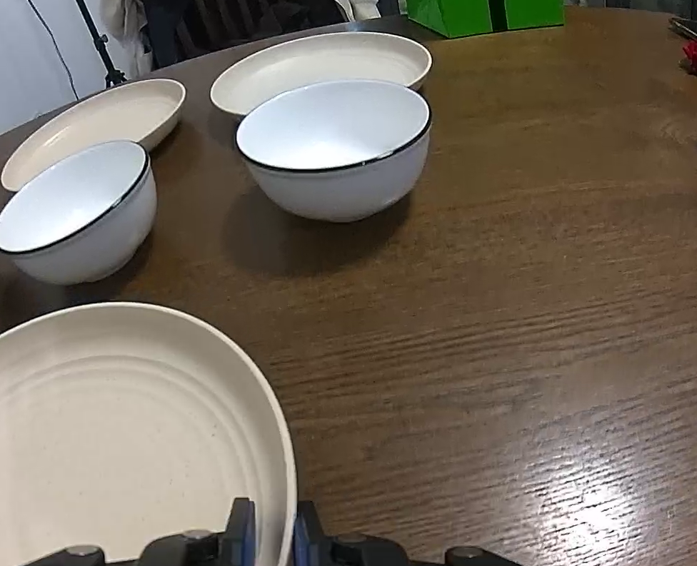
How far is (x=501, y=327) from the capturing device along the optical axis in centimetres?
25.9

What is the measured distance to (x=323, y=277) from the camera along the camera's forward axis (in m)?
0.300

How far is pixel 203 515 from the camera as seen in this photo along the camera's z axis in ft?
0.499

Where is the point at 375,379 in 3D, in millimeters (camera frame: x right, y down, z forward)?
(13, 45, 246)

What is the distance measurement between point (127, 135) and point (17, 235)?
20.4 cm

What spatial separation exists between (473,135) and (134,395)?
31.6 cm

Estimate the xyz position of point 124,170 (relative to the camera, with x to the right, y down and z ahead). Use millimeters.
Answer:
(-153, -85, 346)

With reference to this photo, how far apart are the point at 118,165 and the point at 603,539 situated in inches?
14.34

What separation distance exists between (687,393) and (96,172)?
39.3cm

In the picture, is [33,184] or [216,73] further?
[216,73]

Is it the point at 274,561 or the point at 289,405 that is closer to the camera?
the point at 274,561

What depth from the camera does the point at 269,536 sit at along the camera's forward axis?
0.136 meters

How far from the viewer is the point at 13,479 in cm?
16.6

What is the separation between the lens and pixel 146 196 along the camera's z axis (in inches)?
12.22

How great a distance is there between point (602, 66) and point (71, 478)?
0.580 m

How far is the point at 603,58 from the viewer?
0.504m

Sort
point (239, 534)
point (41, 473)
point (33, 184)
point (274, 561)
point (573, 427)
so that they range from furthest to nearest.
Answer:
point (33, 184) → point (573, 427) → point (41, 473) → point (274, 561) → point (239, 534)

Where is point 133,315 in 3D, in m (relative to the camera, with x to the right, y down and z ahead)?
(-0.082, 0.011, 0.192)

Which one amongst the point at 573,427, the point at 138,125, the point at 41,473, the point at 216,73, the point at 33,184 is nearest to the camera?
the point at 41,473

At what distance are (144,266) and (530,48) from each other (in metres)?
0.460

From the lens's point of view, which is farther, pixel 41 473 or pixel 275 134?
pixel 275 134

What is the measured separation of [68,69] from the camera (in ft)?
4.990

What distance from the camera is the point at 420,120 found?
1.007 ft
